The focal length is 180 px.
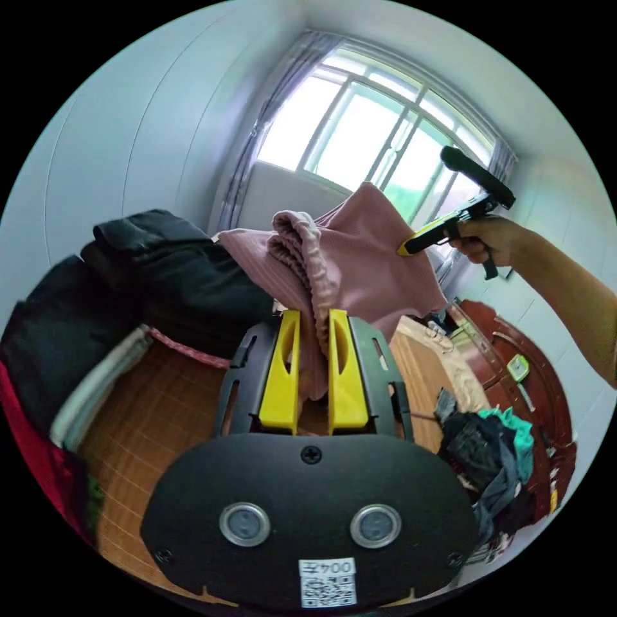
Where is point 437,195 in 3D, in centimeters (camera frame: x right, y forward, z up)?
(178.9, 184.1, 168.4)

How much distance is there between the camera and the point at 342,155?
1.677 m

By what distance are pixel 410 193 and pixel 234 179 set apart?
2.282 metres

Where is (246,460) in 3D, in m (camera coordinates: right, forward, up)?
(-0.020, 0.043, -0.045)

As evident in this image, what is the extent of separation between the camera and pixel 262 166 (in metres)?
1.642

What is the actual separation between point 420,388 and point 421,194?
2518mm

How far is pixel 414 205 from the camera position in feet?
6.798

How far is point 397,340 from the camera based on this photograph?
1361 mm

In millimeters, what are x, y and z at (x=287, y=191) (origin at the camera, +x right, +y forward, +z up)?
(-274, 1877, 1473)

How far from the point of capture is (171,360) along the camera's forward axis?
530 millimetres

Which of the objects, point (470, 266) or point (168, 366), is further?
point (470, 266)

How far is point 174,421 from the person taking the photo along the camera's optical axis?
0.393 metres

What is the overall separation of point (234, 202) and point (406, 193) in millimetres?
2252

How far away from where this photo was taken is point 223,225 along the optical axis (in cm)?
192.6

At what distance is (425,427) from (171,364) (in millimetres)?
1224

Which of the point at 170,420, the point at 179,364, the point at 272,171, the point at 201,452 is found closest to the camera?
the point at 201,452

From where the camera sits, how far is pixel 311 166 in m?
1.755

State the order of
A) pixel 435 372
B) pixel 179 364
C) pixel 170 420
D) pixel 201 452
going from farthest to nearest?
pixel 435 372
pixel 179 364
pixel 170 420
pixel 201 452

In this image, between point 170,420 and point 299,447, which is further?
point 170,420

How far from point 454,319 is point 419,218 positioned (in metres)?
1.501

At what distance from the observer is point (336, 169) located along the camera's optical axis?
1.787 meters

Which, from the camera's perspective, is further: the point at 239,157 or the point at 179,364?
the point at 239,157

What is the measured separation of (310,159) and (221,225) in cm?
134.6
